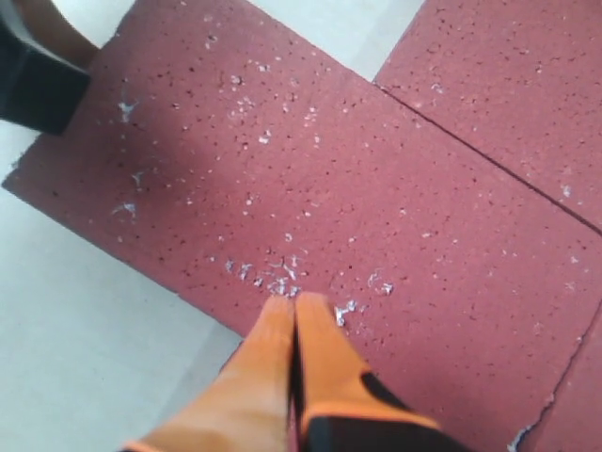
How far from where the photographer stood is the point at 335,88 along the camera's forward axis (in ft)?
0.643

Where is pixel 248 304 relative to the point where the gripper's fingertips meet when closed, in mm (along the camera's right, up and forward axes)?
(-19, -6, 58)

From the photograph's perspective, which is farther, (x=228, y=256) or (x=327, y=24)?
(x=327, y=24)

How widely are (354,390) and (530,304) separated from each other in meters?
0.147

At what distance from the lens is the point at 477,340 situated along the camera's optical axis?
19.1cm

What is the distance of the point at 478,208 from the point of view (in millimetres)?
199

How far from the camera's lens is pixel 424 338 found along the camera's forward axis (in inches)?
7.42

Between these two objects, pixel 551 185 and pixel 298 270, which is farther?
pixel 551 185

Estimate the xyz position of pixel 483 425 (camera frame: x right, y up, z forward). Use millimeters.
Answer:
(73, -87, 186)

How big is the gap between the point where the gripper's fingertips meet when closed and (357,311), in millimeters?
71

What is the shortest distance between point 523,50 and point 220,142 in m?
0.139

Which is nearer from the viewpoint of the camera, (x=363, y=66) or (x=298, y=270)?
(x=298, y=270)

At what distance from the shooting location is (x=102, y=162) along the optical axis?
177mm

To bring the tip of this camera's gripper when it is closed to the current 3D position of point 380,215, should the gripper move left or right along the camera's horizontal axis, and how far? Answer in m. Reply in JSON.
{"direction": "right", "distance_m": 0.034}

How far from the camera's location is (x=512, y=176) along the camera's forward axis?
8.01 inches

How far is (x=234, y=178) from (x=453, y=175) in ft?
0.305

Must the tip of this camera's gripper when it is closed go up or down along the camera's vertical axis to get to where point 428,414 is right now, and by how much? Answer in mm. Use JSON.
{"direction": "down", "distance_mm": 50}

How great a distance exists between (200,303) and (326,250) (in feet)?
0.175

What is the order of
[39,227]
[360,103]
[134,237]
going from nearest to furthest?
[134,237] < [360,103] < [39,227]

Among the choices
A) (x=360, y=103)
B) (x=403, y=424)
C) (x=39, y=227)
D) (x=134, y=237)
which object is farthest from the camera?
(x=39, y=227)

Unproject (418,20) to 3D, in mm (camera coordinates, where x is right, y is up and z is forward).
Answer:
(52, 81, 205)

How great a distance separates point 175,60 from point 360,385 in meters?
0.151

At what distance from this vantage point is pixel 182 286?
0.579 ft

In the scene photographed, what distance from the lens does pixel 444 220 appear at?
0.196m

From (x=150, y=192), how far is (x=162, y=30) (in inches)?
2.55

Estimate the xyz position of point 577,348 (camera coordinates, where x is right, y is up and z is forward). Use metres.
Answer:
(0.115, -0.059, 0.194)

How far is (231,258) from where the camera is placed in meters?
0.180
